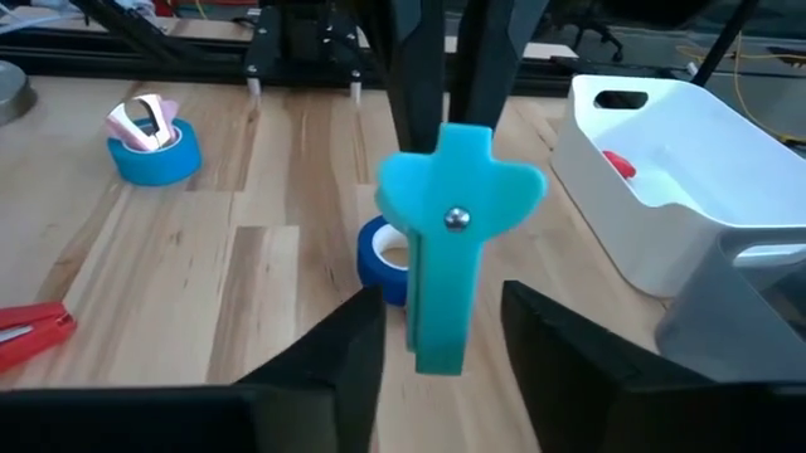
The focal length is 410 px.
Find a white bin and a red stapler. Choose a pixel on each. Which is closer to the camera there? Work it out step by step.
White bin: at (718, 181), depth ~ 36.0 cm
Red stapler: at (38, 326), depth ~ 20.5 cm
Depths: 20.5 < 36.0
Closer: red stapler
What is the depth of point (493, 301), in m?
0.273
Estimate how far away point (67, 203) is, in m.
0.287
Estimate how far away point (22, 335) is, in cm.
20.2
